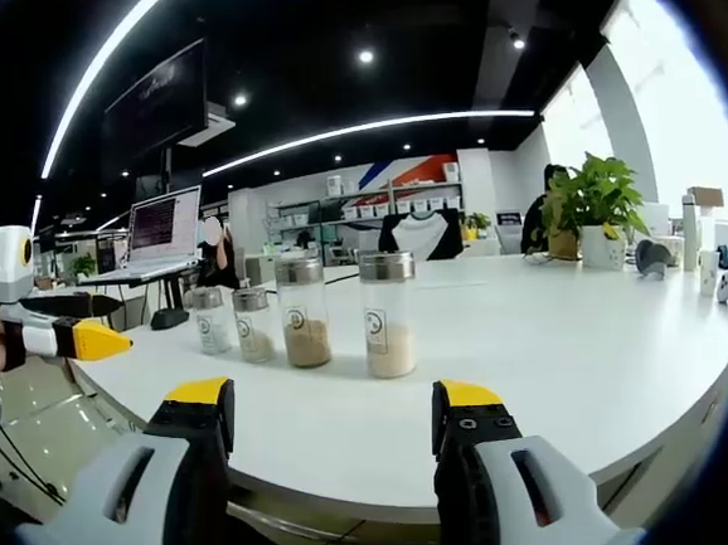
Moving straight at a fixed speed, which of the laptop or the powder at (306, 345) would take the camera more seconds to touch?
the laptop
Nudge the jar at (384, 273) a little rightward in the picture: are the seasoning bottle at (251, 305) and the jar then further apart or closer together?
further apart
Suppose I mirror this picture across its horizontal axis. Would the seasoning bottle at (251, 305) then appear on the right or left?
left
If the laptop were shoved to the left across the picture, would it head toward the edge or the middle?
the edge
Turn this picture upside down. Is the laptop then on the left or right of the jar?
right
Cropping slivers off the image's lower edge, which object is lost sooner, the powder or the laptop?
the powder
